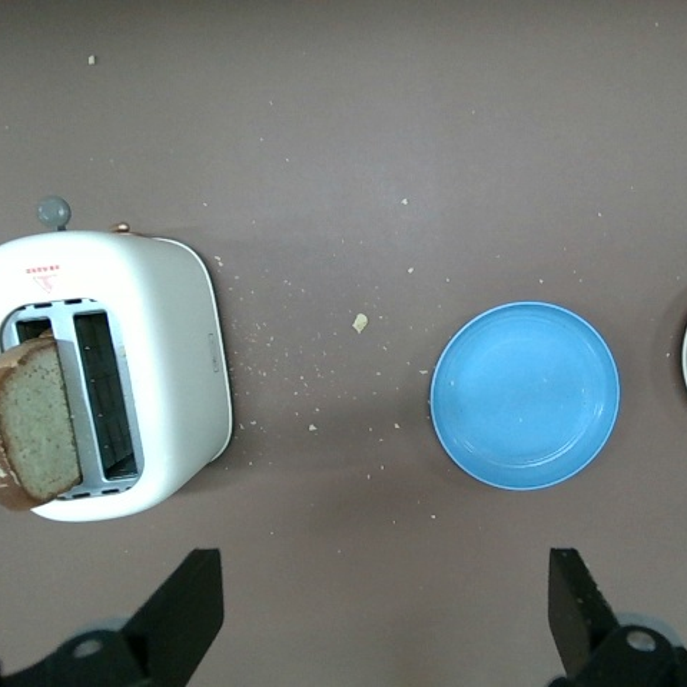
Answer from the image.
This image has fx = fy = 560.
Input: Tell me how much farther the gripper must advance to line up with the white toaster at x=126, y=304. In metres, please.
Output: 0.253m.
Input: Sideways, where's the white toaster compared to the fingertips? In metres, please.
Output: Left: 0.210m.
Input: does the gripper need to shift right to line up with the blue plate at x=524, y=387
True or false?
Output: True.
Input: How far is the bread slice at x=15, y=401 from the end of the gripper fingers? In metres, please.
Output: 0.322m.
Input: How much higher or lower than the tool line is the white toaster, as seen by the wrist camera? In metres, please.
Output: Up: 0.074m.
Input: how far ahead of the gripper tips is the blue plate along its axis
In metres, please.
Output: 0.432m.
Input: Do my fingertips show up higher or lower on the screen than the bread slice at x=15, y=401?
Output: Lower.
